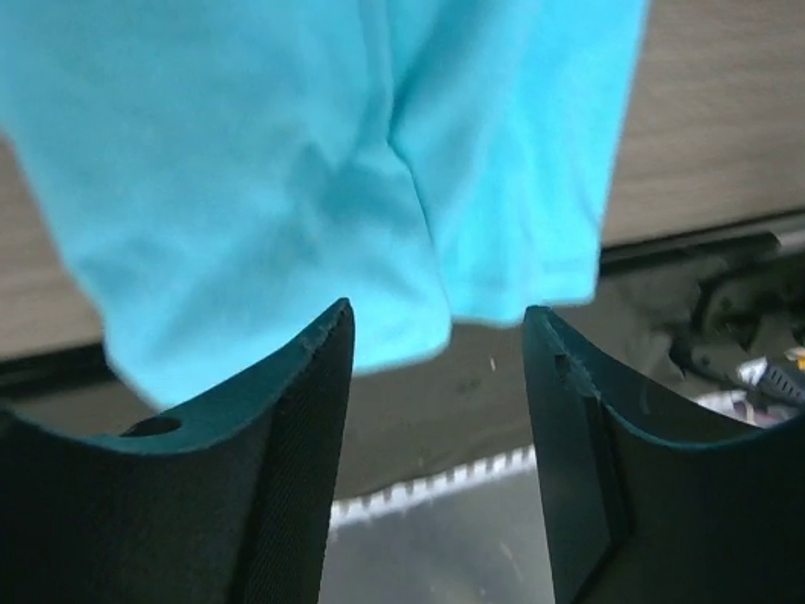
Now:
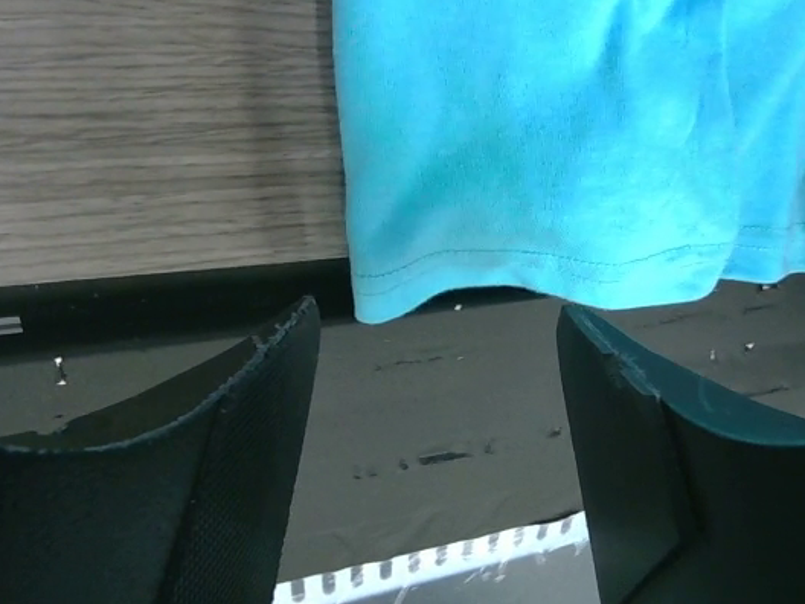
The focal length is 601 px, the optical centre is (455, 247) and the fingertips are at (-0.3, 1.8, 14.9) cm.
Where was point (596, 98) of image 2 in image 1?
[305, 228]
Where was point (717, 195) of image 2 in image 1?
[417, 284]
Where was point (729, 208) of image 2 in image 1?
[431, 290]
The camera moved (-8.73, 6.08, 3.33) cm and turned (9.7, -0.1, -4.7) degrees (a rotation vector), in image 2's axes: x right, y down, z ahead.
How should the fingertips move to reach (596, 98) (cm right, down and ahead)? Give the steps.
Same point in image 1: (305, 228)
Lens distortion: small
Corrected for the turn = (305, 228) rotated by (-9.7, 0.1, 4.7) degrees = (303, 318)
Disparity in x = 303 - 596 = -293 px
Pixels from centre = 303 - 455 = -152 px
Depth = (focal length * move right - pixels from centre * move ahead) / disparity = (601 * (-8.73) - (-152) * 3.33) / (-293) = (-5246.73 - (-506.16)) / (-293) = -4740.57 / (-293) = 16.2 cm
Right of the camera = (x - centre x) * depth / focal length = (596 - 455) * 16.2 / 601 = 3.8 cm
Down from the camera = (y - centre y) * depth / focal length = (98 - 247) * 16.2 / 601 = -4.0 cm
From the fingertips = (right, down, depth) - fingertips = (3.8, -4.0, 16.2) - (-0.3, 1.8, 14.9) = (4.1, -5.8, 1.3) cm
Between the fingers? no
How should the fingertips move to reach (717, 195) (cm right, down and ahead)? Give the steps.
Same point in image 1: (417, 284)
Lens distortion: small
Corrected for the turn = (417, 284) rotated by (-9.7, 0.1, 4.7) degrees = (410, 385)
Disparity in x = 410 - 717 = -307 px
Pixels from centre = 410 - 455 = -45 px
Depth = (focal length * move right - pixels from centre * move ahead) / disparity = (601 * (-8.73) - (-45) * 3.33) / (-307) = (-5246.73 - (-149.85)) / (-307) = -5096.88 / (-307) = 16.6 cm
Right of the camera = (x - centre x) * depth / focal length = (717 - 455) * 16.6 / 601 = 7.2 cm
Down from the camera = (y - centre y) * depth / focal length = (195 - 247) * 16.6 / 601 = -1.4 cm
From the fingertips = (right, down, depth) - fingertips = (7.2, -1.4, 16.6) - (-0.3, 1.8, 14.9) = (7.5, -3.2, 1.7) cm
Between the fingers? no
